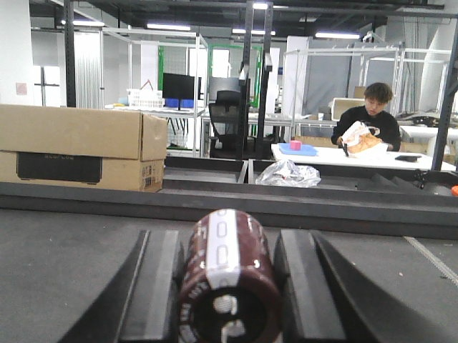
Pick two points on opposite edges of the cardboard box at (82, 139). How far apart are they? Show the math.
Actual size ≈ 21.3 cm
Edge pixels: (80, 186), (84, 108)
Size in pixels = √((84 − 80)² + (186 − 108)²) = 78 px
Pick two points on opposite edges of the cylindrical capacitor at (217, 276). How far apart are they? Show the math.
Actual size ≈ 2.3 cm
Edge pixels: (184, 276), (273, 276)
Size in pixels = 273 − 184 = 89 px
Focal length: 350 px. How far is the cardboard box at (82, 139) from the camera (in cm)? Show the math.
Depth = focal length × actual size ÷ size in pixels = 350 × 21.3 ÷ 78 = 95.6 cm
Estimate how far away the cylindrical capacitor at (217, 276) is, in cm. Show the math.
Depth = focal length × actual size ÷ size in pixels = 350 × 2.3 ÷ 89 = 9.0 cm
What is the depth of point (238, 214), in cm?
11.9
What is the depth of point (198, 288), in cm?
8.8
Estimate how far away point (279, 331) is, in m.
0.093
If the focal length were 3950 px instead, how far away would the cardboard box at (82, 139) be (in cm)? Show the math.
Depth = focal length × actual size ÷ size in pixels = 3950 × 21.3 ÷ 78 = 1078.7 cm
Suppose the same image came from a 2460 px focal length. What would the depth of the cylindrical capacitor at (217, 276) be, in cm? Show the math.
Depth = focal length × actual size ÷ size in pixels = 2460 × 2.3 ÷ 89 = 63.6 cm
